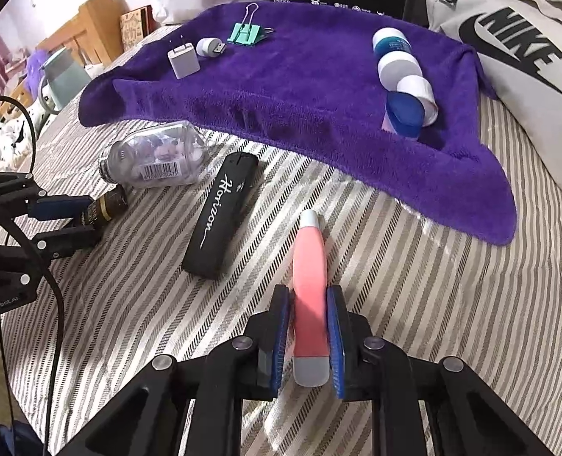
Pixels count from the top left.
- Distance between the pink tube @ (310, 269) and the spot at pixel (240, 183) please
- approx 6.4 cm
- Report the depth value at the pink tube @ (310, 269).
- 12.1 cm or so.
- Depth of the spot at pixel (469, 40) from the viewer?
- 16.1 cm, roughly.
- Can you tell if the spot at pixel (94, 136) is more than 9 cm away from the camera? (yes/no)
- Yes.
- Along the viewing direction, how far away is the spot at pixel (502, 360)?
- Estimated at 9.2 cm.
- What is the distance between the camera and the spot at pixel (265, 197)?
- It's 15.4 cm away.
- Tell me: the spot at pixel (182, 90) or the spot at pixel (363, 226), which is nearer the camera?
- The spot at pixel (363, 226).
